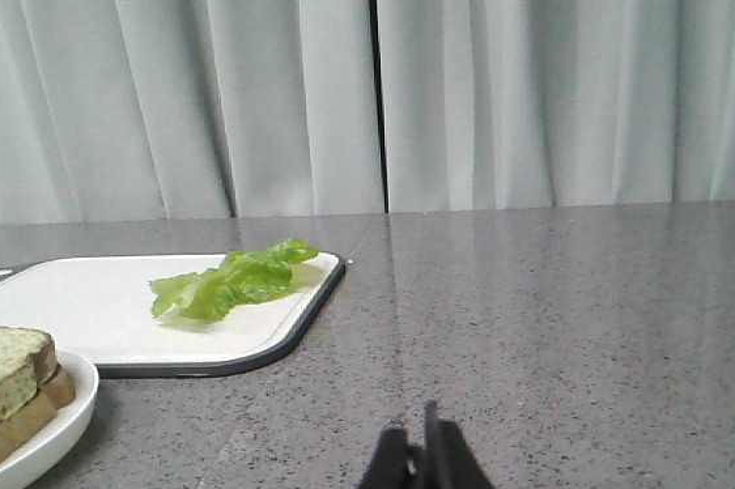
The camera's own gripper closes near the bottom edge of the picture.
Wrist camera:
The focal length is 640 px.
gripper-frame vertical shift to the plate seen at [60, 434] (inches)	3.7 down
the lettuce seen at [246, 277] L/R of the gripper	left
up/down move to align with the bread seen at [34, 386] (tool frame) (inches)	3.5 down
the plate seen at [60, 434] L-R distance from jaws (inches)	6.5 to the left
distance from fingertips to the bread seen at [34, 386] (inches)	11.6
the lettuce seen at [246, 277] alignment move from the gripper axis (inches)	5.3 to the left; 3.6 down
